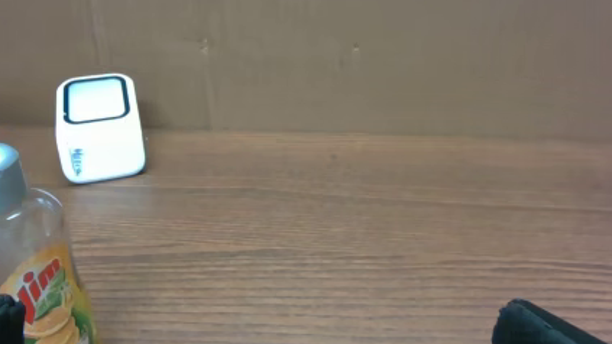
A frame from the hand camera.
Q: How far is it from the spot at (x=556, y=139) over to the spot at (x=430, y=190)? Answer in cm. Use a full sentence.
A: The distance separating the spot at (x=556, y=139) and the spot at (x=430, y=190) is roughly 22.9 cm.
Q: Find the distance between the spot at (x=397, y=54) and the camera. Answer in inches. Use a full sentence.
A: The estimated depth of the spot at (x=397, y=54) from the camera is 22.9 in.
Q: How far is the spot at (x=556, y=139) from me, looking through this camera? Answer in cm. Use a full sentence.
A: The estimated depth of the spot at (x=556, y=139) from the camera is 62.1 cm.
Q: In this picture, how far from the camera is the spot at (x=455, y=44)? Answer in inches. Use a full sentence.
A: The distance from the camera to the spot at (x=455, y=44) is 22.5 in.
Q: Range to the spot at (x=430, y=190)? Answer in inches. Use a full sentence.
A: Looking through the camera, the spot at (x=430, y=190) is about 20.0 in away.
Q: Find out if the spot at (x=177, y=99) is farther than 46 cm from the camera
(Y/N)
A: Y
